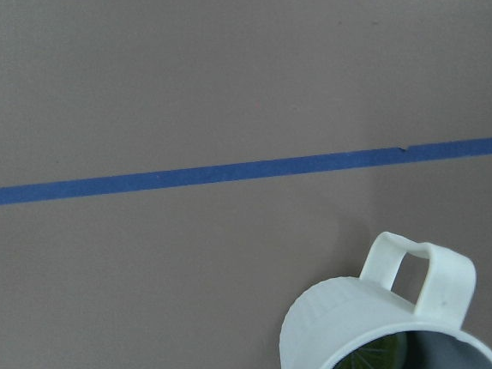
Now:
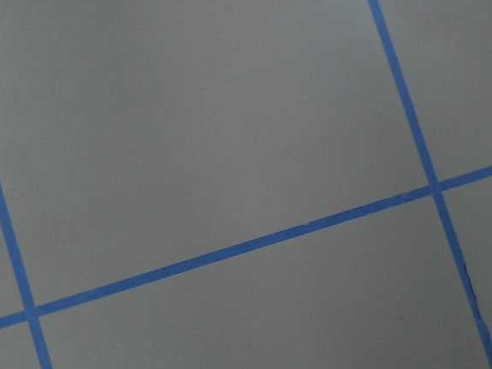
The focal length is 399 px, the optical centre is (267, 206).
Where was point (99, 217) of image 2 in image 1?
[80, 73]
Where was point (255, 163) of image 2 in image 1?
[342, 35]
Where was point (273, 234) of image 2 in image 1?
[347, 154]
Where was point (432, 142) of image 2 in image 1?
out of view
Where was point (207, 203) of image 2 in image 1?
[253, 84]
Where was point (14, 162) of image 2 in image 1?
out of view
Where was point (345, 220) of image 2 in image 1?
[466, 154]
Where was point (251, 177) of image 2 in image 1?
[331, 56]
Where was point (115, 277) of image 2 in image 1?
[89, 171]
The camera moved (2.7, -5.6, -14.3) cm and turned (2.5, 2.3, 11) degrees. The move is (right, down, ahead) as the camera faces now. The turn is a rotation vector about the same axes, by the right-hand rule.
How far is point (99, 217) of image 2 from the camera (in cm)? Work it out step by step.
Same point in image 1: (80, 73)
Lens distortion: small
With the camera's turn undone = (80, 73) rotated by (-2.5, -2.3, -11) degrees = (42, 129)
Disparity in y = 129 - 217 = -88 px
Pixels from centre = 129 - 206 = -77 px
Depth = (focal length * move down - pixels from centre * move ahead) / disparity = (399 * (-5.6) - (-77) * (-14.3)) / (-88) = (-2234.4 - 1101.1) / (-88) = -3335.5 / (-88) = 37.9 cm
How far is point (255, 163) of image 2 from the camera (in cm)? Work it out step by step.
Same point in image 1: (342, 35)
Lens distortion: small
With the camera's turn undone = (342, 35) rotated by (-2.5, -2.3, -11) degrees = (293, 47)
Disparity in y = 47 - 163 = -116 px
Pixels from centre = 47 - 206 = -159 px
Depth = (focal length * move down - pixels from centre * move ahead) / disparity = (399 * (-5.6) - (-159) * (-14.3)) / (-116) = (-2234.4 - 2273.7) / (-116) = -4508.1 / (-116) = 38.9 cm
